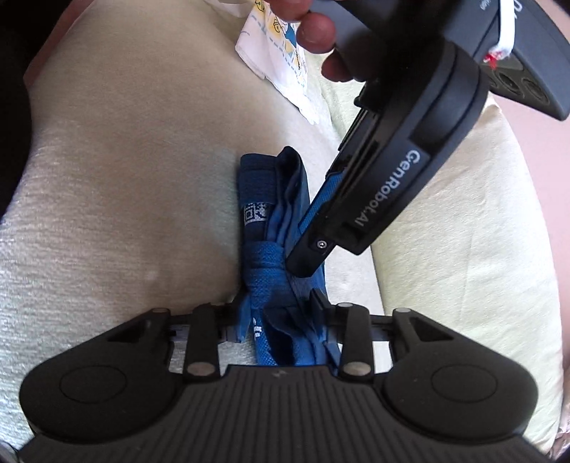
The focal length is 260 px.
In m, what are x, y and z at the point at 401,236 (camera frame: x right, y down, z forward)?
(0.274, 0.017, 0.538)

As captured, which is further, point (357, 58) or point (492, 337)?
point (492, 337)

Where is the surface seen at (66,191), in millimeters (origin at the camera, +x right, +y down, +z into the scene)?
(-81, -15, 77)

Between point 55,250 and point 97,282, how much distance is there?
21mm

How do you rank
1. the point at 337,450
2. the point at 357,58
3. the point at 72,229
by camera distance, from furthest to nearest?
the point at 357,58 > the point at 72,229 > the point at 337,450

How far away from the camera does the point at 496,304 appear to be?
15.91 inches

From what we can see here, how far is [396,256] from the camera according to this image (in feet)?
1.784

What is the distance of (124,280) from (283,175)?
0.378 ft

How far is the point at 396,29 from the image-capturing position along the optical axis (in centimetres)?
8.5

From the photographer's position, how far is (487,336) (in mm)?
404

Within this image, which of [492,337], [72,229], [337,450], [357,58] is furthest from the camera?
[492,337]

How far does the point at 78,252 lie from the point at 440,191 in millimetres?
607

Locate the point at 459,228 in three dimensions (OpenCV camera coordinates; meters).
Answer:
(0.389, -0.001, 0.468)

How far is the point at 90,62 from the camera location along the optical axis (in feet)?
0.291

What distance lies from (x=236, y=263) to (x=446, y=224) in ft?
1.671

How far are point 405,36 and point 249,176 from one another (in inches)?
4.89

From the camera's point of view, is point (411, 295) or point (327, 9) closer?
point (327, 9)

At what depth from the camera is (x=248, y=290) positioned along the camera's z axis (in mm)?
134

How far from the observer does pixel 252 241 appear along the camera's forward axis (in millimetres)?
149

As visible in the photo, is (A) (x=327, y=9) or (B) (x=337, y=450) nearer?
(B) (x=337, y=450)

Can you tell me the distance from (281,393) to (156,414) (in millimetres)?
27

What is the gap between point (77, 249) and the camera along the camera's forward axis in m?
0.078

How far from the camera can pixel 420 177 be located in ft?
0.287
